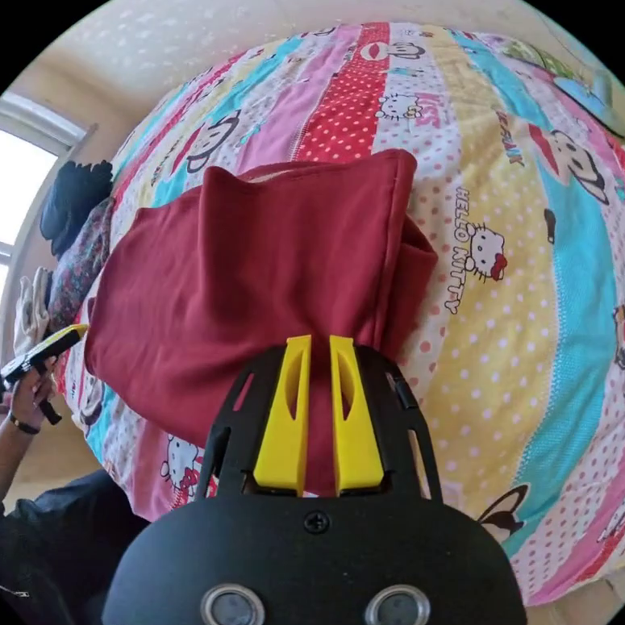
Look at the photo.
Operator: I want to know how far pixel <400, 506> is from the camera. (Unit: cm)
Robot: It's 3.9 cm away.
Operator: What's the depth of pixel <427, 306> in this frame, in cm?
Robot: Close to 17.5 cm.
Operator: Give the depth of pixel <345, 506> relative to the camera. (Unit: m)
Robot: I'd say 0.041 m.
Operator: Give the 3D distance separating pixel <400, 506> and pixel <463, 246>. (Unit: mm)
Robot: About 211 mm, straight-line.
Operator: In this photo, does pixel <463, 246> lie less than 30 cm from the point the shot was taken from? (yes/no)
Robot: yes
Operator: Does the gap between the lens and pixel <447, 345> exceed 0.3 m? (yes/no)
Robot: no
